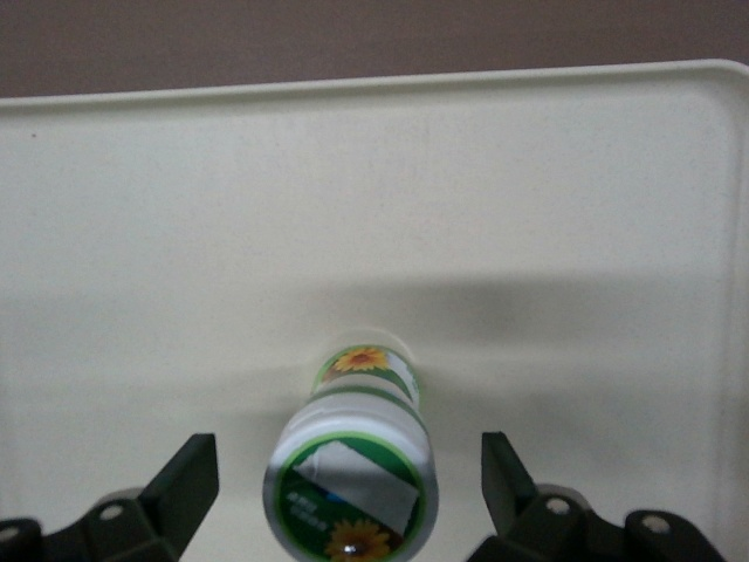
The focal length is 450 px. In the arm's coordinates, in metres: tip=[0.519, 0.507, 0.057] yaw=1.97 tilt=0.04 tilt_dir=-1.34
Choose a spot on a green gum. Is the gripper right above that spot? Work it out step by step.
Green gum: pixel (355, 463)
Where the gripper would land: (351, 436)
Gap right in the picture ~ 0.004 m
Gap up in the picture ~ 0.004 m
Picture right, in the arm's axes = (cos(yaw), sin(yaw)) = (cos(1.97), sin(1.97)) = (-0.389, 0.921)
Picture up, in the arm's axes = (-sin(yaw), cos(yaw)) = (-0.921, -0.389)
Move = gap right * picture right + gap up * picture up = 0.004 * (-0.389, 0.921) + 0.004 * (-0.921, -0.389) = (-0.005, 0.002) m
New position = tip + move = (0.519, 0.507) + (-0.005, 0.002) = (0.514, 0.509) m
Length of the move = sqrt((-0.005)**2 + 0.002**2) = 0.005 m
Lined up (within 0.02 m)? 0.005 < 0.02, so yes
